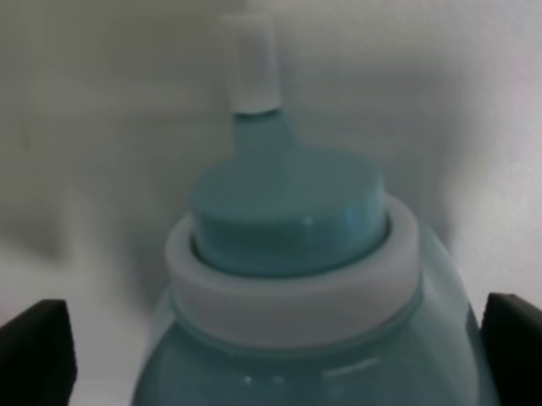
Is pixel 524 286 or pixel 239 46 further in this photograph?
pixel 524 286

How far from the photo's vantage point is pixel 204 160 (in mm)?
128

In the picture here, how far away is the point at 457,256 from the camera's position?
135 millimetres

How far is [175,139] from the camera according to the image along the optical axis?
12.6cm

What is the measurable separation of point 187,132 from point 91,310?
63 millimetres

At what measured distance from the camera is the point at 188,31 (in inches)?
4.54

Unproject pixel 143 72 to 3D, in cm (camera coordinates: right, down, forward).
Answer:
(-2.9, -3.1, 12.0)

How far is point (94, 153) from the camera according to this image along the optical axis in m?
0.129

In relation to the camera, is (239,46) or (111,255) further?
(111,255)

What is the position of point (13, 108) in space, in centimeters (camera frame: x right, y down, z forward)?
(-6.3, -2.4, 12.6)

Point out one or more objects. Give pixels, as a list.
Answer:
- pencil sharpener (288, 254)

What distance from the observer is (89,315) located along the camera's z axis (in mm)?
151

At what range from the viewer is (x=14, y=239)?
14.2 cm

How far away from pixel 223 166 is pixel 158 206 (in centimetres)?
2.1

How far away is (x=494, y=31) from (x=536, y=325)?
0.062m

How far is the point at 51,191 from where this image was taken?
0.135 m

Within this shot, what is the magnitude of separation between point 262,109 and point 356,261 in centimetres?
4.6

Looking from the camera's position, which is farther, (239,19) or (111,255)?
(111,255)
